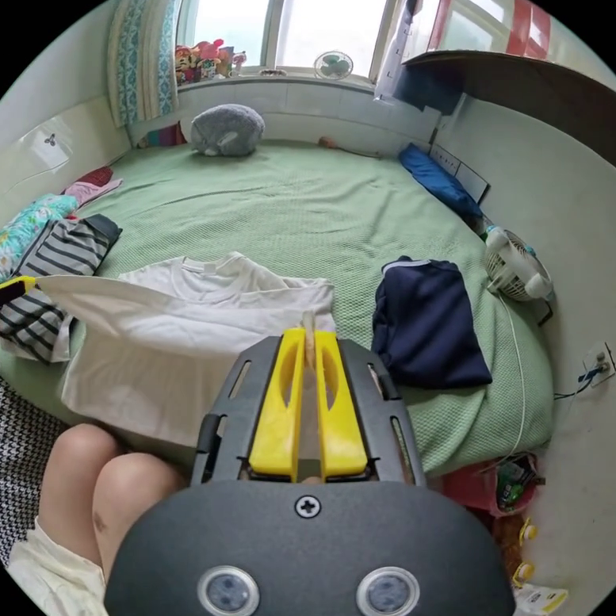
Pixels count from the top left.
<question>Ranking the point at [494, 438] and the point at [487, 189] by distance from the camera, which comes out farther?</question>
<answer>The point at [487, 189].</answer>
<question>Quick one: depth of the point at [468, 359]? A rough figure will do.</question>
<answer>39 centimeters.</answer>
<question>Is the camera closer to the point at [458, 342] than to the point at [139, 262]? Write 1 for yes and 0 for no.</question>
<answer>1</answer>
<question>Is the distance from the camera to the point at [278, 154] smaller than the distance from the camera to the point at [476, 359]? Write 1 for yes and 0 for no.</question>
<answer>0</answer>
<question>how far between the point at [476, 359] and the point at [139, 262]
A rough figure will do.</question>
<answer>90 centimeters.</answer>
